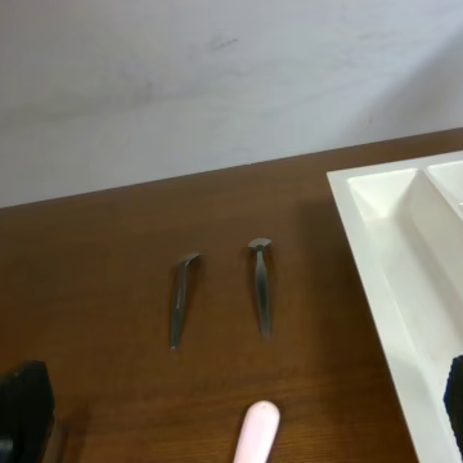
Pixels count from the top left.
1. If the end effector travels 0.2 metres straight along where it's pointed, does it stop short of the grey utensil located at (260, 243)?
Yes
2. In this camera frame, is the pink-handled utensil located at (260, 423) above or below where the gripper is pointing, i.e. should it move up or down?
down
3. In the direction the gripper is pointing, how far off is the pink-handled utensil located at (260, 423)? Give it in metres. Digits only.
0.108
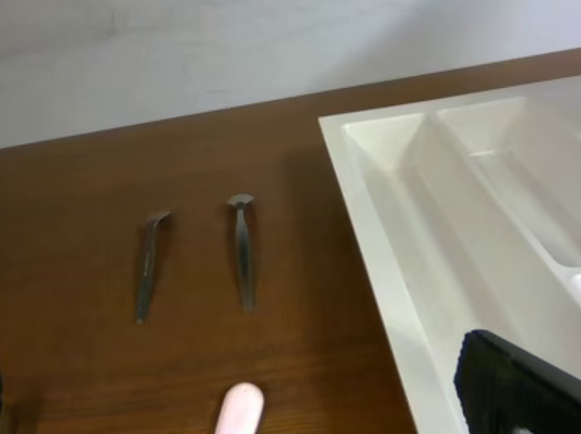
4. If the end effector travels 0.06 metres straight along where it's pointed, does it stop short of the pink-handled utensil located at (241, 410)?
Yes
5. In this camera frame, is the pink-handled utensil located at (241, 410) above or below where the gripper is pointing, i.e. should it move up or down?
down
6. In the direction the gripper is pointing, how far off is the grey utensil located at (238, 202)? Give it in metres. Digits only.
0.311
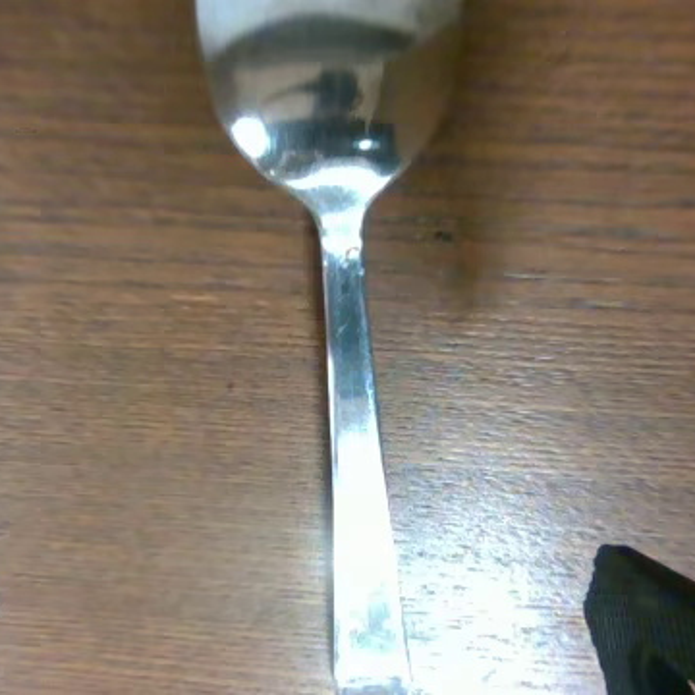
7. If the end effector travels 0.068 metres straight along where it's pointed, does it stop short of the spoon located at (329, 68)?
No
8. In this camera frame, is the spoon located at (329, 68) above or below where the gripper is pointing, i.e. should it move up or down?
up
